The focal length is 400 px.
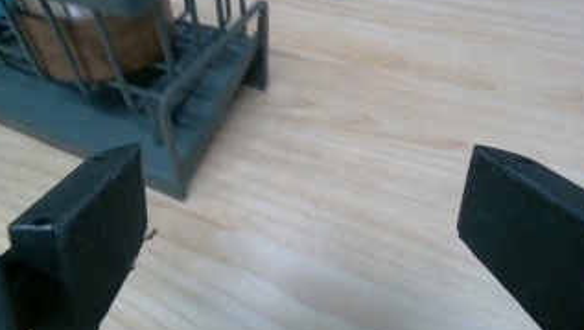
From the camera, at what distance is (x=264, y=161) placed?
0.208 meters

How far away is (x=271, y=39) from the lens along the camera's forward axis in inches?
11.24

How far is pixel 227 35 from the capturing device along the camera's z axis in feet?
0.601

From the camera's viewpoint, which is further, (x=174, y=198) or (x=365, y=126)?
(x=365, y=126)

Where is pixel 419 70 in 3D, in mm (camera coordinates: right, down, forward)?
(81, -61, 262)

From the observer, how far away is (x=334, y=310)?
15.8 centimetres

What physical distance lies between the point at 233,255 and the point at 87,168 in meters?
0.103

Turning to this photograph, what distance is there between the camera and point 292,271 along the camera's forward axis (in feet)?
0.551

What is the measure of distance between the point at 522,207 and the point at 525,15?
293mm

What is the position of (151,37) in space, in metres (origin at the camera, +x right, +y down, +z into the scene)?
(-0.063, -0.057, 0.174)

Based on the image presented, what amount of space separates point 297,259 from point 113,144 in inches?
4.23

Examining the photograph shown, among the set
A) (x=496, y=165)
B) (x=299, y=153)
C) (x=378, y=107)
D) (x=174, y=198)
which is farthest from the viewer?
(x=378, y=107)

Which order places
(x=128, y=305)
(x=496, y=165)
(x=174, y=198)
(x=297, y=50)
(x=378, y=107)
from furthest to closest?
(x=297, y=50) > (x=378, y=107) > (x=174, y=198) > (x=128, y=305) > (x=496, y=165)

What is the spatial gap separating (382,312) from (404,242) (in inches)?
1.33

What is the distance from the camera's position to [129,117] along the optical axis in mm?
201

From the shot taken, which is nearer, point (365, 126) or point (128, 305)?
point (128, 305)

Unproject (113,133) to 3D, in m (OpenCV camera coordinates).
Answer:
(-0.092, -0.016, 0.198)

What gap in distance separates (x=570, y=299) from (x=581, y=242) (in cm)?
1.0

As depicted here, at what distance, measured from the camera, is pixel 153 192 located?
19.3 cm

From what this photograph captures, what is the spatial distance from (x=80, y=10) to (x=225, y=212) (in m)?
0.106

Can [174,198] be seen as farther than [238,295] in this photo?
Yes

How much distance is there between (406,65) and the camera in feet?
0.872

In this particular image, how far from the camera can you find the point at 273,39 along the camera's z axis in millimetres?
286
